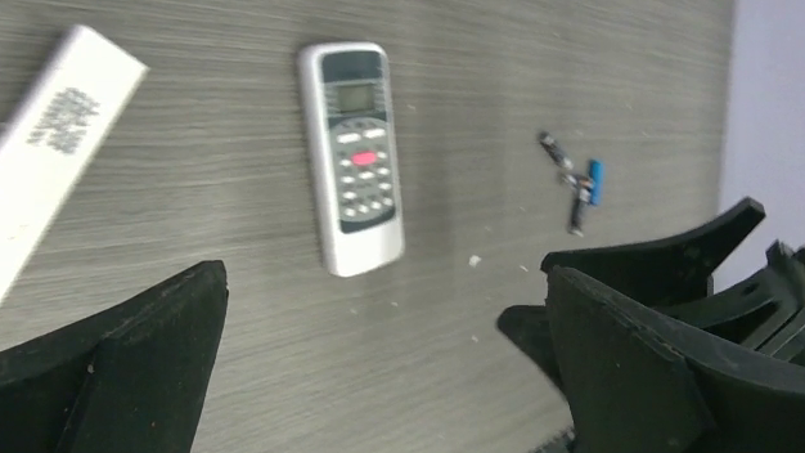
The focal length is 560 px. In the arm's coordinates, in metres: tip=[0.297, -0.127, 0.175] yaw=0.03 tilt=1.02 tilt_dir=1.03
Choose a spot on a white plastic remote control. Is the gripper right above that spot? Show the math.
White plastic remote control: pixel (343, 66)
Going straight down, the gripper lands at: (169, 225)
Error right in the picture ≈ 0.093 m
Error up in the picture ≈ 0.084 m
Picture right, in the arm's axes = (cos(yaw), sin(yaw)) = (cos(0.03), sin(0.03)) = (1.000, 0.030)
Picture up, in the arm's axes = (-sin(yaw), cos(yaw)) = (-0.030, 1.000)
Move = error right × picture right + error up × picture up = 0.093 × (1.000, 0.030) + 0.084 × (-0.030, 1.000) = (0.090, 0.087) m
New position = tip + move = (0.297, -0.127) + (0.090, 0.087) = (0.387, -0.040) m
Distance to move = √(0.090² + 0.087²) = 0.125 m
Lined up (within 0.02 m)? 0.125 ≥ 0.02, so no
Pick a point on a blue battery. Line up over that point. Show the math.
Blue battery: pixel (593, 165)
Going straight down, the gripper lands at: (169, 225)
Error right in the picture ≈ 0.391 m
Error up in the picture ≈ 0.028 m
Picture right, in the arm's axes = (cos(yaw), sin(yaw)) = (cos(0.03), sin(0.03)) = (1.000, 0.030)
Picture up, in the arm's axes = (-sin(yaw), cos(yaw)) = (-0.030, 1.000)
Move = error right × picture right + error up × picture up = 0.391 × (1.000, 0.030) + 0.028 × (-0.030, 1.000) = (0.390, 0.040) m
New position = tip + move = (0.297, -0.127) + (0.390, 0.040) = (0.687, -0.087) m
Distance to move = √(0.390² + 0.040²) = 0.392 m
Already lined up (within 0.02 m)? 0.392 ≥ 0.02, so no
